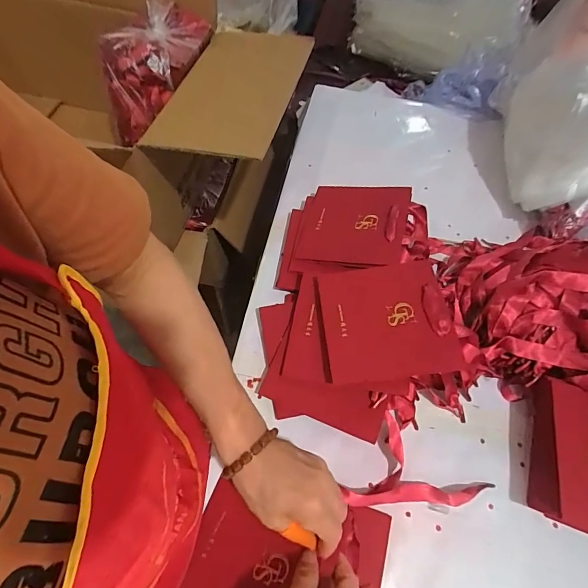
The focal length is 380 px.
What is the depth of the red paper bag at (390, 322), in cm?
44.0
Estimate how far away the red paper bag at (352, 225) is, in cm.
53.0
